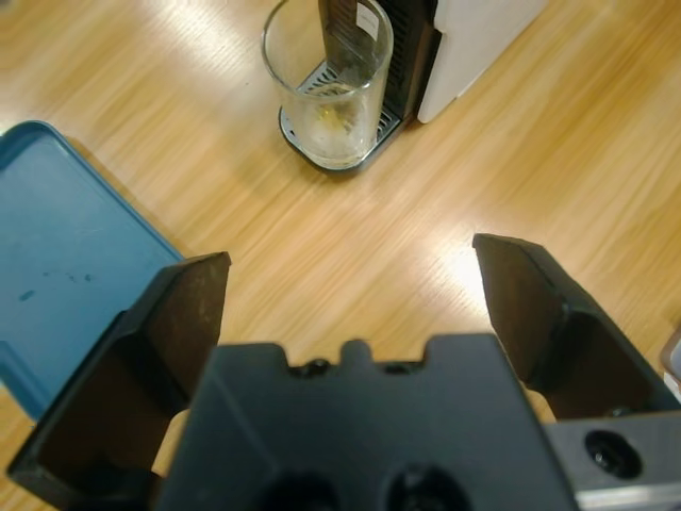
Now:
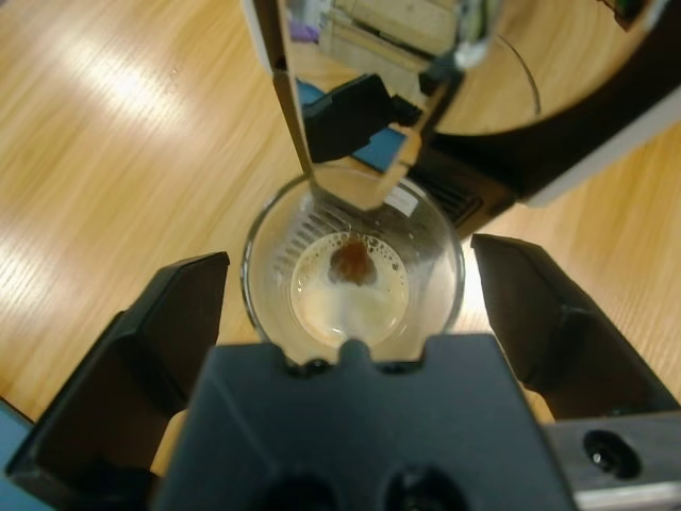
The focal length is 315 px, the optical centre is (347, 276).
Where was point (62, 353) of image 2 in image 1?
[131, 140]
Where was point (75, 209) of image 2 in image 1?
[160, 48]
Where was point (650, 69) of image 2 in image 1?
out of view
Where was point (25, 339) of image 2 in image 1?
[108, 126]
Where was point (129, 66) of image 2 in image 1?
out of view
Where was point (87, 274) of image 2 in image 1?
[160, 92]
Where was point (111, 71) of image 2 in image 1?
out of view
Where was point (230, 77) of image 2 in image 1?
out of view
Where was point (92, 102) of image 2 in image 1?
out of view
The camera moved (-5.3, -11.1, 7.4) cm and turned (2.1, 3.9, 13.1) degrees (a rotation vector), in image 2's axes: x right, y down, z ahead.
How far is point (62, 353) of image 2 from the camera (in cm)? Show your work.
Match in image 1: (131, 140)
Lens distortion: small
Corrected for the turn = (131, 140) rotated by (-2.1, -3.9, -13.1) degrees = (75, 203)
Shift in y = 203 - 353 = -150 px
Pixels from centre = 203 - 276 = -73 px
Depth = (focal length · move down - pixels from centre · move ahead) / shift = (315 · (-11.1) - (-73) · 7.4) / (-150) = (-3496.5 - (-540.2)) / (-150) = -2956.3 / (-150) = 19.7 cm
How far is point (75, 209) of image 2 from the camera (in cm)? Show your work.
Match in image 1: (160, 48)
Lens distortion: small
Corrected for the turn = (160, 48) rotated by (-2.1, -3.9, -13.1) degrees = (87, 106)
Shift in y = 106 - 209 = -103 px
Pixels from centre = 106 - 276 = -170 px
Depth = (focal length · move down - pixels from centre · move ahead) / shift = (315 · (-11.1) - (-170) · 7.4) / (-103) = (-3496.5 - (-1258)) / (-103) = -2238.5 / (-103) = 21.7 cm
